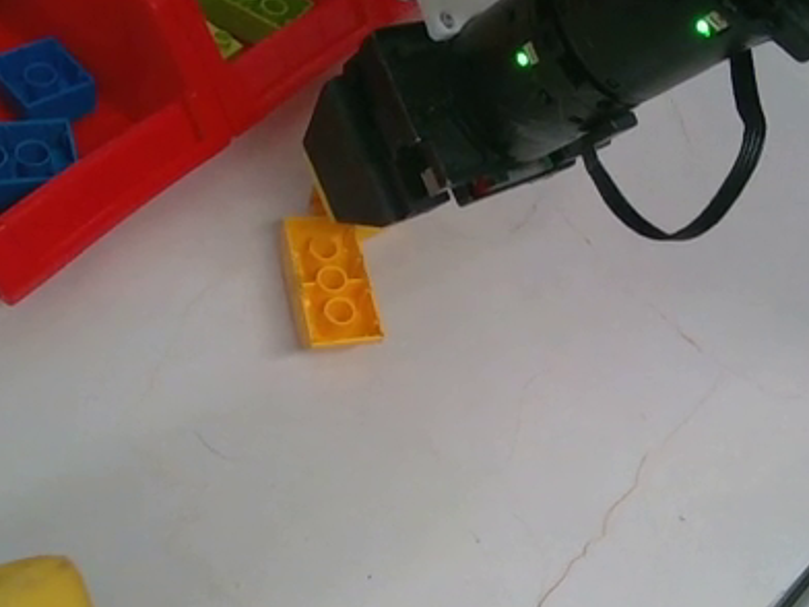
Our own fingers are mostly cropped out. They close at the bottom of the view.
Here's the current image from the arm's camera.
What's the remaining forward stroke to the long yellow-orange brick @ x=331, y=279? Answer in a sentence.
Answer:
The remaining forward travel before the fingers are even with the long yellow-orange brick @ x=331, y=279 is 24.8 centimeters.
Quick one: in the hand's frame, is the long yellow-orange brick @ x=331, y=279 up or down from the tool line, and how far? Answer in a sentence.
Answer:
In the gripper's frame, the vertical correction needed to align with the long yellow-orange brick @ x=331, y=279 is 7.4 centimeters down.
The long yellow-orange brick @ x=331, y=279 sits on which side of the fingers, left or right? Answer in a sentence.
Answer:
In the photo, the long yellow-orange brick @ x=331, y=279 is found to the left of the gripper.
